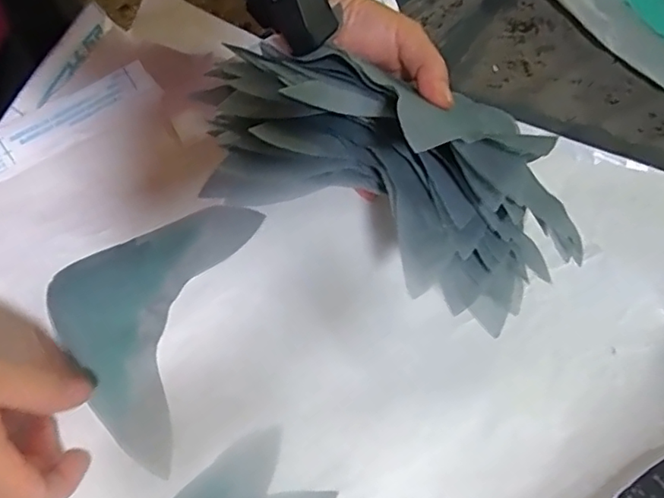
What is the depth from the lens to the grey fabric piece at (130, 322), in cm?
36.2
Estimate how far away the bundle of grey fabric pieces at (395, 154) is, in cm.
29.7
